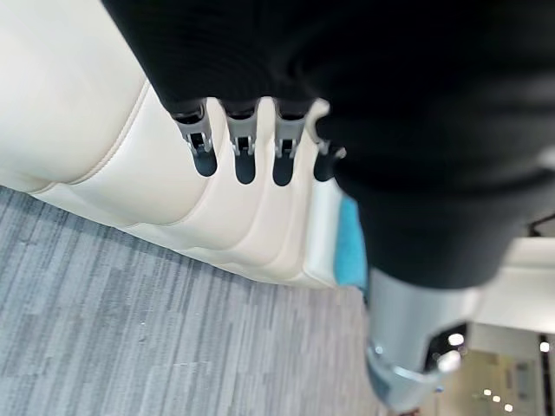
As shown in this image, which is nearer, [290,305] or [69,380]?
[69,380]

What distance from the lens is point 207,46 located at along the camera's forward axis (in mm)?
63

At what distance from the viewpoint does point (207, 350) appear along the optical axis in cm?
107.4

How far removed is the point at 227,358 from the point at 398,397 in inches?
48.93

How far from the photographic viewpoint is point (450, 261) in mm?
56

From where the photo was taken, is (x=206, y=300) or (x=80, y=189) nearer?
(x=80, y=189)

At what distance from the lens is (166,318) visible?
0.91 metres

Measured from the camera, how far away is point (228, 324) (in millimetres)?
1175

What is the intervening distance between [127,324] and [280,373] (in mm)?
1042

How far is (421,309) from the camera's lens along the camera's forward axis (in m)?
0.06

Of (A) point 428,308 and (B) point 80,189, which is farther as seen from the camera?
(B) point 80,189

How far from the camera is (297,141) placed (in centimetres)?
15.0

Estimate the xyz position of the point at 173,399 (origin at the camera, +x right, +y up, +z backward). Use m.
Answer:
(-0.378, -0.607, -0.937)

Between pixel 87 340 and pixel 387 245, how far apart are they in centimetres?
88.4

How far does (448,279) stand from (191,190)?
0.49m

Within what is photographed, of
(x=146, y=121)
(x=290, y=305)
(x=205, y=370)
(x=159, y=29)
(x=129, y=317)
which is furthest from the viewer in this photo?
(x=290, y=305)

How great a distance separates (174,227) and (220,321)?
0.69 meters

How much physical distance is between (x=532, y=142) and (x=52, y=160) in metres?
0.45

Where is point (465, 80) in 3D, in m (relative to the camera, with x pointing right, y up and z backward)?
(0.028, 0.022, -0.042)

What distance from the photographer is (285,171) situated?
17.9 cm

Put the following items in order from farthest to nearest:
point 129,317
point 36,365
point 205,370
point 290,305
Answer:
point 290,305 → point 205,370 → point 129,317 → point 36,365

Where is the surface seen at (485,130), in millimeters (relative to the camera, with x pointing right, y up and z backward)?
(33, 15, -45)

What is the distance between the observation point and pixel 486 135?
0.04 m
